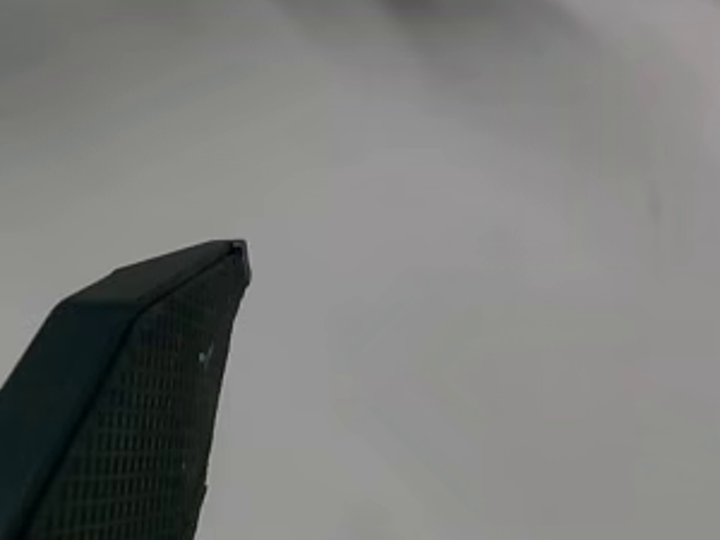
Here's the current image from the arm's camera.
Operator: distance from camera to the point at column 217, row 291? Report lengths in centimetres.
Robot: 9.7 cm
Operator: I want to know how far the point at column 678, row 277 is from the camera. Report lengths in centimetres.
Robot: 22.7 cm
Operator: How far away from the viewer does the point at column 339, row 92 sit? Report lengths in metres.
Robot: 0.286 m
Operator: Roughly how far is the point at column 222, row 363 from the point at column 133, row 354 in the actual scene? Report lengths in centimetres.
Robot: 2.3 cm
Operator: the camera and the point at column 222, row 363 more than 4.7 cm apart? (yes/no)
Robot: Yes
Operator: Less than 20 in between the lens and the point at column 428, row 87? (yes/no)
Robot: Yes
